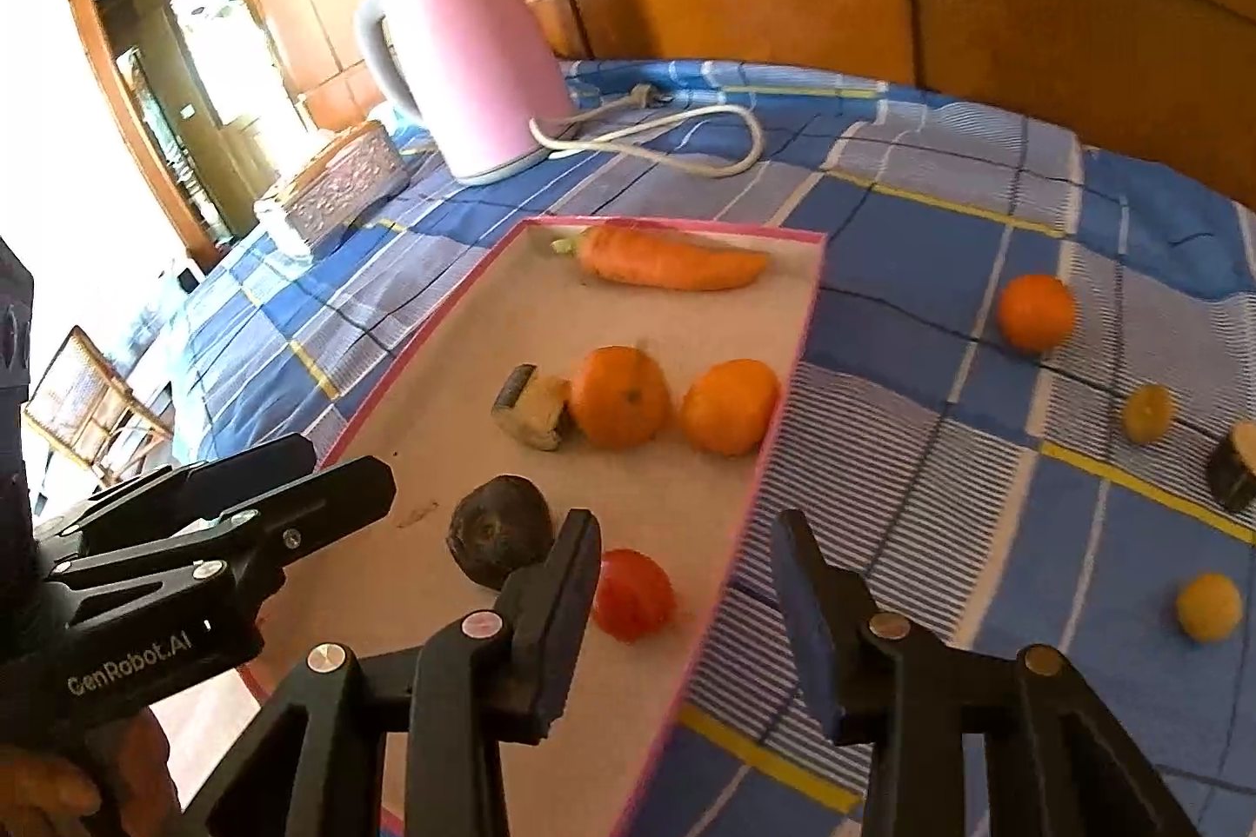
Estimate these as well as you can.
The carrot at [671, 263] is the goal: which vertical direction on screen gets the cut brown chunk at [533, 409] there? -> up
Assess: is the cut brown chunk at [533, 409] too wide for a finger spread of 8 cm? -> No.
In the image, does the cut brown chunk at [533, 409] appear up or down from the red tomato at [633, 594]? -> up
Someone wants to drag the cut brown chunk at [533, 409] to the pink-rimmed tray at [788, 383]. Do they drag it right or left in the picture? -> right
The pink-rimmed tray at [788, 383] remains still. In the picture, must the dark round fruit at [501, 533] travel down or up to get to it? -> up
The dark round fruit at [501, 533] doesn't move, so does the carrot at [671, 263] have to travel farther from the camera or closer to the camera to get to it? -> closer
